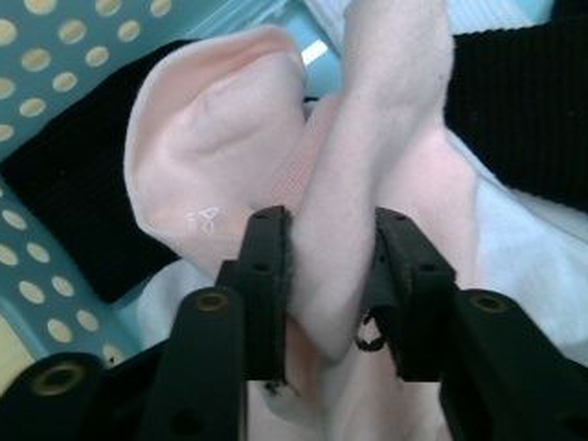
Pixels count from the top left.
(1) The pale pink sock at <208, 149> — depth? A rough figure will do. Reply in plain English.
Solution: Approximately 12 cm.
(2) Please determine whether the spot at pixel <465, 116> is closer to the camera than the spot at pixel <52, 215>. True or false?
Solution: true
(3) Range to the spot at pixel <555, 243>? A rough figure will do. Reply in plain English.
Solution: I'd say 12 cm.
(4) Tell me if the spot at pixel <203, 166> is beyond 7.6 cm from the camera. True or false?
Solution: true
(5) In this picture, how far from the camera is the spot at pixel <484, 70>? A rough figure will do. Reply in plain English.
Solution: I'd estimate 13 cm.
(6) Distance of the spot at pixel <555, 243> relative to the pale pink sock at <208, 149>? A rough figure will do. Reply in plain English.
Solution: Straight line: 11 cm.
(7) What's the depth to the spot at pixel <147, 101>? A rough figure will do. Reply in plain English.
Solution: The camera is 12 cm from the spot at pixel <147, 101>.
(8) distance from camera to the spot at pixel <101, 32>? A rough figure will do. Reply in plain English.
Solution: 14 cm, roughly.
